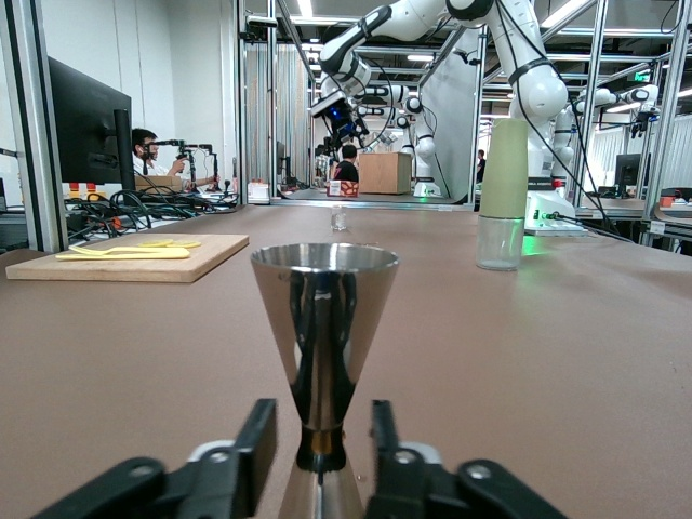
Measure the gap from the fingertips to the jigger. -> I estimate 7.8cm.
